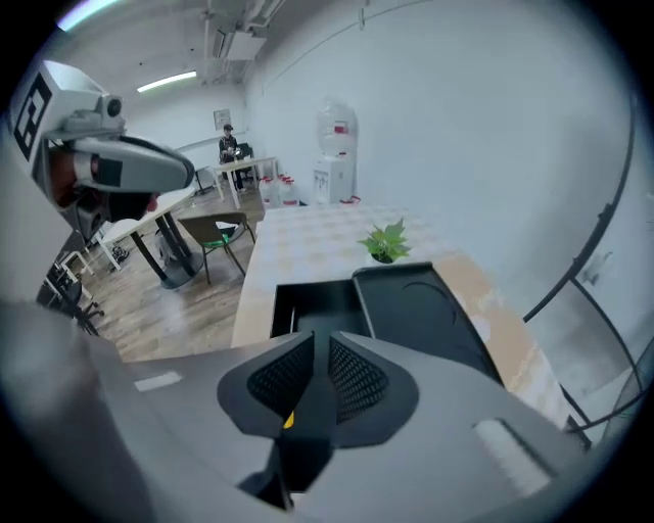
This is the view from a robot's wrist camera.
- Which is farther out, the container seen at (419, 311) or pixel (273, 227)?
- Pixel (273, 227), it's more distant.
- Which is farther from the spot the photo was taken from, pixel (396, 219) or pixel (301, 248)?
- Pixel (396, 219) lies farther out.
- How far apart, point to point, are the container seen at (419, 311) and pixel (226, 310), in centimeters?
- It's about 126.2 centimeters.
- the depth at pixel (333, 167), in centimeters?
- Roughly 115.8 centimeters from the viewpoint.
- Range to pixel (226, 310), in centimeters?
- That's 101.8 centimeters.
